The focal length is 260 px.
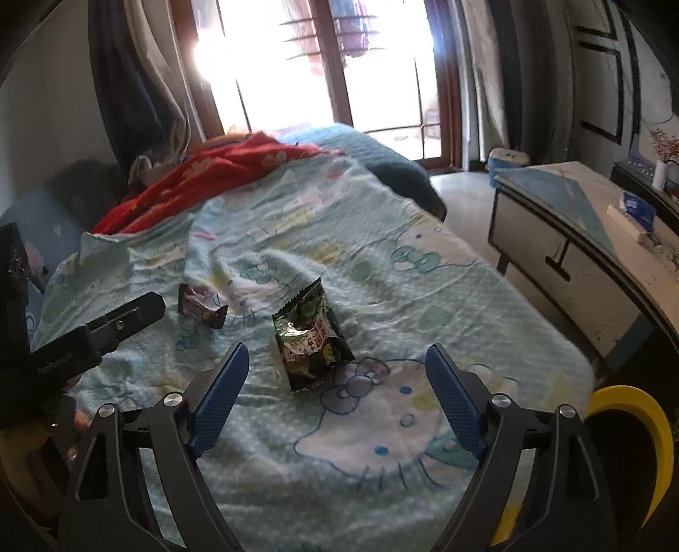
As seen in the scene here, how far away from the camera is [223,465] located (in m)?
0.120

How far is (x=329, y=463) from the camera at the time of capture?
11.5 centimetres

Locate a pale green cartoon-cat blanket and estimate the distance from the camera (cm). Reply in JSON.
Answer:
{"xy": [382, 272], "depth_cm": 22.6}

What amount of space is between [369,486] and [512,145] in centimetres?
211.5

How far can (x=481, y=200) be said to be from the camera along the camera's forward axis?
1.432m

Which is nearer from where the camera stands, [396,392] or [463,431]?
[463,431]

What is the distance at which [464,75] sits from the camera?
121.2 centimetres

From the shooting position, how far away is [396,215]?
0.291 metres

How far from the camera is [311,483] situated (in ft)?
0.349

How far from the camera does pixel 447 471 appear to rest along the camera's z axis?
10.3 cm

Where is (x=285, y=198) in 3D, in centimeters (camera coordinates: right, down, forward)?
(-8.0, -12.2, 37.8)

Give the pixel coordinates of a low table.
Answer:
(594,238)

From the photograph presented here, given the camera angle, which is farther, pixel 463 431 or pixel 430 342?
pixel 430 342

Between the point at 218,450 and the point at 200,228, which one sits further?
the point at 200,228

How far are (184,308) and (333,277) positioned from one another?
15.0 centimetres

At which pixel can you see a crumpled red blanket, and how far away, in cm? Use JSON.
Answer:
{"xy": [221, 170], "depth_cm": 44.8}

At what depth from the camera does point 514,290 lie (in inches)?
7.24

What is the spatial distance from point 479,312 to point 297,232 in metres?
0.216

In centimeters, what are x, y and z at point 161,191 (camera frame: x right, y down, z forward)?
(-44.7, -22.0, 52.1)

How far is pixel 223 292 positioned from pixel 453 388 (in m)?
0.227
